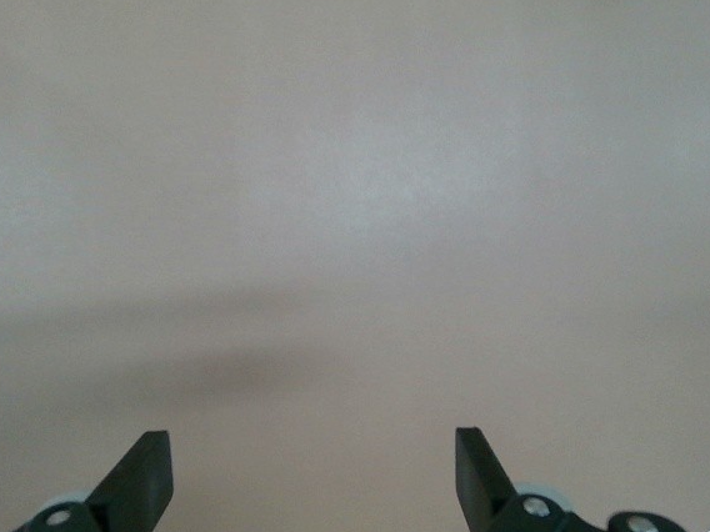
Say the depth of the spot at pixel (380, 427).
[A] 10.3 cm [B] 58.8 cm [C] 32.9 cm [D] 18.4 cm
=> B
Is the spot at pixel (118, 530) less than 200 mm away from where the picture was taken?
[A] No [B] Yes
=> B
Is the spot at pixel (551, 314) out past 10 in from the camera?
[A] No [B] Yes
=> B
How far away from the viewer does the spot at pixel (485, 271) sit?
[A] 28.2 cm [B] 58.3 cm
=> B
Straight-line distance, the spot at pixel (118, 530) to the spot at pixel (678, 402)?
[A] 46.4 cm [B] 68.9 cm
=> B
